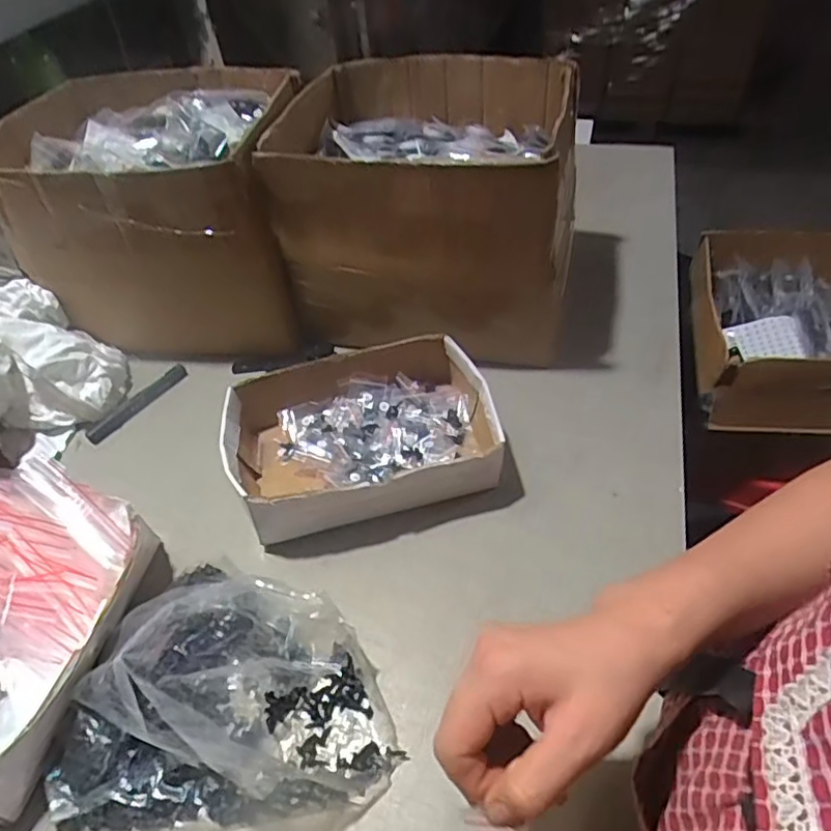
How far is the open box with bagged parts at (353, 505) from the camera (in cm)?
62.6
